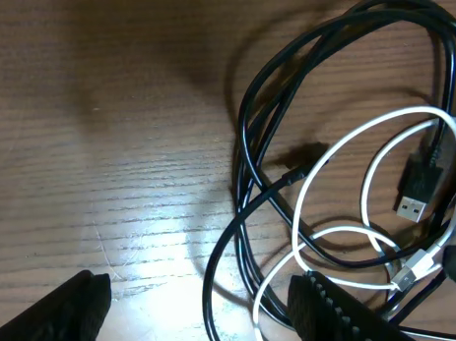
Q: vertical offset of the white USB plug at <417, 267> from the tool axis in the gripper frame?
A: 6.0 centimeters down
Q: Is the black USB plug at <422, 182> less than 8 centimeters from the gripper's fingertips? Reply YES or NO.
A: NO
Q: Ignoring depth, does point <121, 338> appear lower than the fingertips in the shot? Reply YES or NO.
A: YES
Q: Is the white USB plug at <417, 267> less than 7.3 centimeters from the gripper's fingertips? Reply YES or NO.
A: NO
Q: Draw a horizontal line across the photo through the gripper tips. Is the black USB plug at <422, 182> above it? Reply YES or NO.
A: YES
